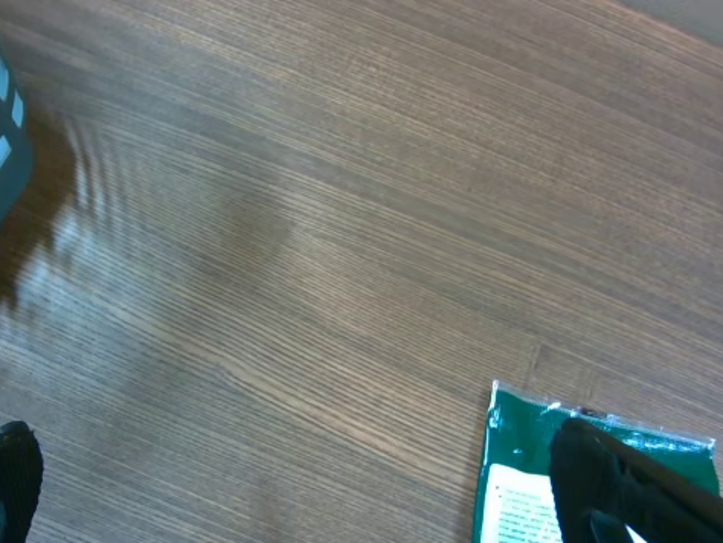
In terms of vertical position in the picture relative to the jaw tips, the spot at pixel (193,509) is further down.
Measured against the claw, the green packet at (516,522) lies right.
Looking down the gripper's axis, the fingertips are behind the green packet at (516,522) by 103mm.
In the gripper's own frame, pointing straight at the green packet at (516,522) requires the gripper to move down.
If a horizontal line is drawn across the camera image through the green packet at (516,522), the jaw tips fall above it.
